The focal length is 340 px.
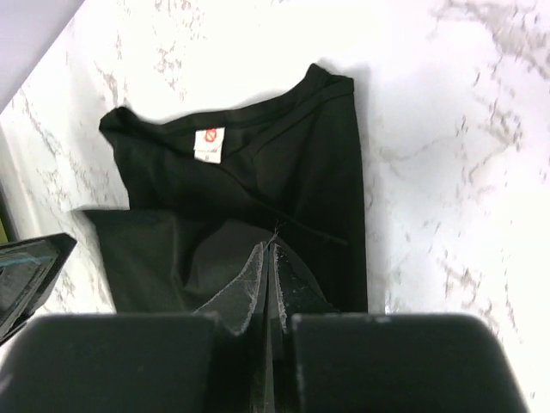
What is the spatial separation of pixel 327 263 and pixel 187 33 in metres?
0.198

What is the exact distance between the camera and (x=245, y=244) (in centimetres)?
23.1

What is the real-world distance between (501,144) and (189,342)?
17.9cm

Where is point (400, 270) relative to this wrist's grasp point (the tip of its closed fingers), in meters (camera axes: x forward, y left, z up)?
(0.047, -0.077, -0.016)

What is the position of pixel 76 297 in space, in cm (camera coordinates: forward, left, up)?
(42.7, 25.2, -11.5)

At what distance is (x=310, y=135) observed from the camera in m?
0.202

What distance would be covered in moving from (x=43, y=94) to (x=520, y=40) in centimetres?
44.8

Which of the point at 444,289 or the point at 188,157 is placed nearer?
the point at 444,289

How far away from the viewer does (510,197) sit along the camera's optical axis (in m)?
0.161

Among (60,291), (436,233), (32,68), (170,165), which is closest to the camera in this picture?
(436,233)

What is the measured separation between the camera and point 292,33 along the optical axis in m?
0.207

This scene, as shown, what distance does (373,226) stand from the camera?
0.658 feet

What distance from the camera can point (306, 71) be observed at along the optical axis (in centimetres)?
20.4

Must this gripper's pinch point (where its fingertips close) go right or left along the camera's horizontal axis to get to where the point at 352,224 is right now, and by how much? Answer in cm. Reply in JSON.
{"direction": "right", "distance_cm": 4.9}

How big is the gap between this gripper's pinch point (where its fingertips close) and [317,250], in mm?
65

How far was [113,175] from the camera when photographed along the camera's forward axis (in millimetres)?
337

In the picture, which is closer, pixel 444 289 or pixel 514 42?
pixel 514 42

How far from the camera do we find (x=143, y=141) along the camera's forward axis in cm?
28.5

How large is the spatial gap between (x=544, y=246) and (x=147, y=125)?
0.288m

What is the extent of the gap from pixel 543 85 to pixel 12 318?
0.338 meters

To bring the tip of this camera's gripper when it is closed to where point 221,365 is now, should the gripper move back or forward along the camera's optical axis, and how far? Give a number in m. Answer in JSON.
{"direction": "back", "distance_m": 0.110}

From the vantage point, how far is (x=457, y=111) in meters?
0.167

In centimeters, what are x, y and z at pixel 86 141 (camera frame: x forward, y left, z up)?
(35.3, 19.8, 7.0)

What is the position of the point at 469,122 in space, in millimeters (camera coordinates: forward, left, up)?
(165, -97, 42)

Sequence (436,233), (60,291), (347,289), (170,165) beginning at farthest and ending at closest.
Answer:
(60,291) → (170,165) → (347,289) → (436,233)

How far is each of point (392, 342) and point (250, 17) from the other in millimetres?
236

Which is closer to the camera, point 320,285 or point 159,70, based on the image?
point 320,285
